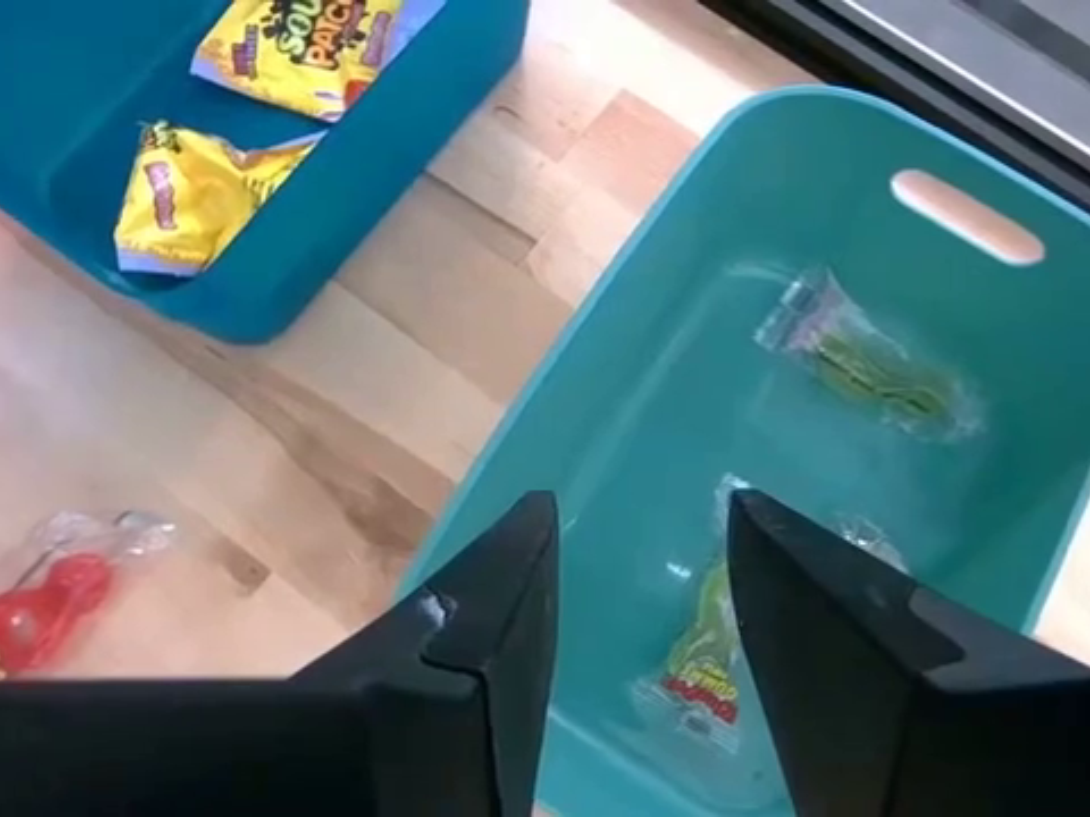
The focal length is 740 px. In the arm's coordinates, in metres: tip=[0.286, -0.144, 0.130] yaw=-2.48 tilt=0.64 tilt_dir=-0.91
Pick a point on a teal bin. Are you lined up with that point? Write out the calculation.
Teal bin: at (664, 407)
Spot straight below the gripper: (624, 579)
Error right in the image ≈ 0.014 m
Error up in the image ≈ 0.057 m
Image right, in the arm's axes = (cos(yaw), sin(yaw)) = (cos(-2.48), sin(-2.48)) = (-0.789, -0.614)
Image up, in the arm's axes = (-sin(yaw), cos(yaw)) = (0.614, -0.789)
Move = error right · image right + error up · image up = 0.014 · (-0.789, -0.614) + 0.057 · (0.614, -0.789) = (0.024, -0.054) m
Target = tip + move = (0.286, -0.144) + (0.024, -0.054) = (0.310, -0.198) m
Length of the move = √(0.024² + (-0.054)²) = 0.059 m
Lined up (within 0.02 m)? 0.059 ≥ 0.02, so no
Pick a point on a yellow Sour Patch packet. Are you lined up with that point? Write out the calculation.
Yellow Sour Patch packet: at (294, 53)
Spot straight below the gripper: (624, 579)
Error right in the image ≈ -0.122 m
Error up in the image ≈ 0.190 m
Image right, in the arm's axes = (cos(yaw), sin(yaw)) = (cos(-2.48), sin(-2.48)) = (-0.789, -0.614)
Image up, in the arm's axes = (-sin(yaw), cos(yaw)) = (0.614, -0.789)
Move = error right · image right + error up · image up = -0.122 · (-0.789, -0.614) + 0.190 · (0.614, -0.789) = (0.213, -0.075) m
Target = tip + move = (0.286, -0.144) + (0.213, -0.075) = (0.499, -0.219) m
Length of the move = √(0.213² + (-0.075)²) = 0.226 m
Lined up (within 0.02 m)? 0.226 ≥ 0.02, so no
